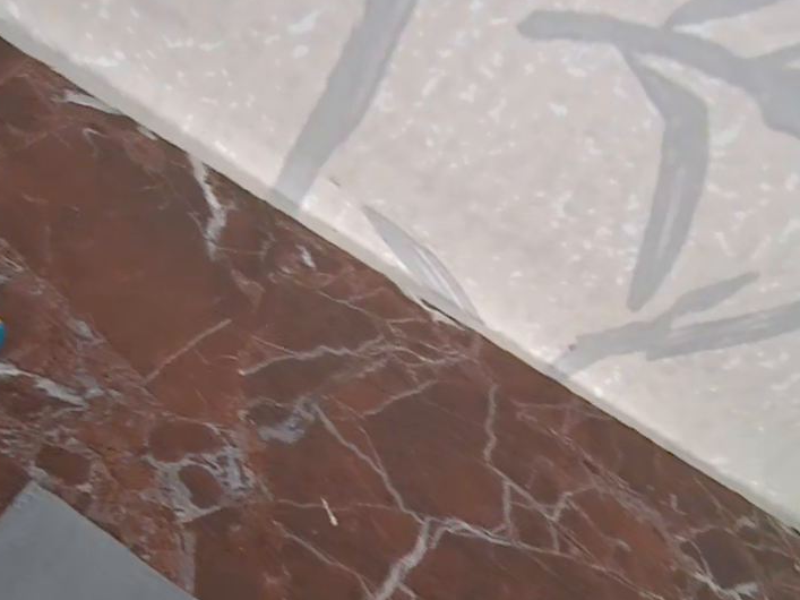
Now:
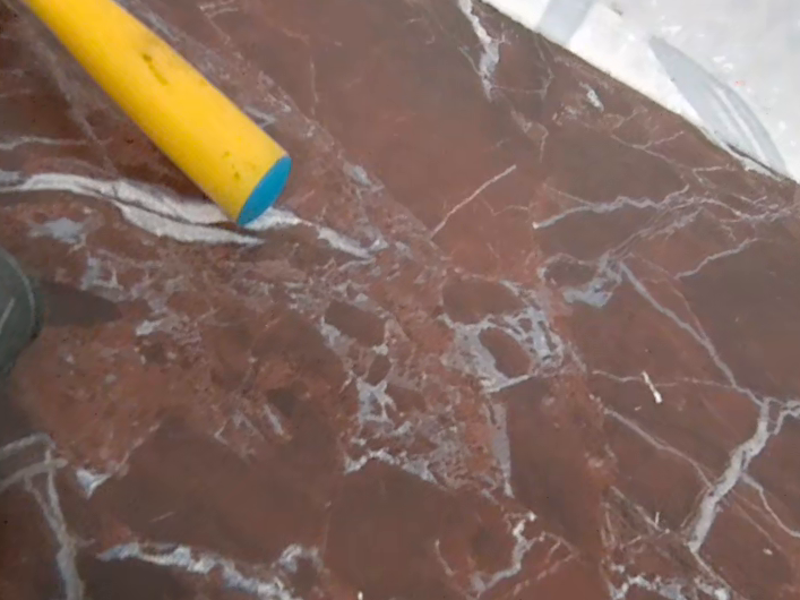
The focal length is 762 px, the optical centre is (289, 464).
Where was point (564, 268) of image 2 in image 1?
[263, 410]
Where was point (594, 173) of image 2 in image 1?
[300, 325]
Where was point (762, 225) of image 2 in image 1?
[442, 369]
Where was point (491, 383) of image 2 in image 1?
[185, 514]
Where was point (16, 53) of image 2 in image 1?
out of view
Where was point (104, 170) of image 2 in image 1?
out of view
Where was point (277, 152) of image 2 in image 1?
out of view
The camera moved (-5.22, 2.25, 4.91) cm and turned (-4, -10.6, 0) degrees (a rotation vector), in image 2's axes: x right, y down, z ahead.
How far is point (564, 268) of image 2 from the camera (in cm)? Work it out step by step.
Match in image 1: (263, 410)
Lens distortion: small, but non-square pixels can throw off triangulation
Depth ≈ 28.6 cm
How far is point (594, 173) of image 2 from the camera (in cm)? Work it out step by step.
Match in image 1: (300, 325)
Lens distortion: small, but non-square pixels can throw off triangulation
Depth ≈ 31.6 cm
